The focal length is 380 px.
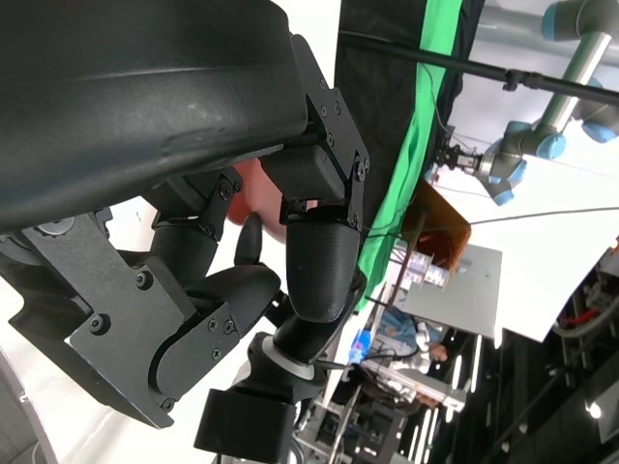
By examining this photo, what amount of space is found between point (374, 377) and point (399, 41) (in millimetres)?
2479

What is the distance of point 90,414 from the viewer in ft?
1.05

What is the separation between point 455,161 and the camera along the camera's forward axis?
4.367ft

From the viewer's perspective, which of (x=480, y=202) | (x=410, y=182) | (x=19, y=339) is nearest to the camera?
(x=19, y=339)

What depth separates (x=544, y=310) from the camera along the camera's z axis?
2179 mm

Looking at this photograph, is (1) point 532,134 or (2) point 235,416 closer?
(2) point 235,416

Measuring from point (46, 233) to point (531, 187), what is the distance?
7.165ft

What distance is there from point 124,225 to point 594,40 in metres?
1.34

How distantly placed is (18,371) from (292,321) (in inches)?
7.09

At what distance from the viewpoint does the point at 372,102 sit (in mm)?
876

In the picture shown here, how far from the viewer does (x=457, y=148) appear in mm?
1314

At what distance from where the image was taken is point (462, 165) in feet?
4.31

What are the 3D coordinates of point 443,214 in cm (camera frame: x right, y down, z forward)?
(40.9, -5.7, 121.5)

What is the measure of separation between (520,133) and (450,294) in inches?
26.38

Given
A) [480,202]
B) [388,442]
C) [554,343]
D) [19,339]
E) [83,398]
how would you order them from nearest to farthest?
[19,339]
[83,398]
[480,202]
[388,442]
[554,343]

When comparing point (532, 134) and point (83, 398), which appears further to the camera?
point (532, 134)

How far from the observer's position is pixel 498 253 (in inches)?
67.60

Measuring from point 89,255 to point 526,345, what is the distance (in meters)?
5.23

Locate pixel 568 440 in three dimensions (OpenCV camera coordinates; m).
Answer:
(2.226, 1.832, 3.331)

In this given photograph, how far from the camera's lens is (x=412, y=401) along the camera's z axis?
2.98 metres

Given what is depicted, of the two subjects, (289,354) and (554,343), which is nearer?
(289,354)

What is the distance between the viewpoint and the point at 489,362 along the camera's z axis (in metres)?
4.78

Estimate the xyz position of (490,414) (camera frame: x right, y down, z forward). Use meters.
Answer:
(2.149, 2.226, 4.633)
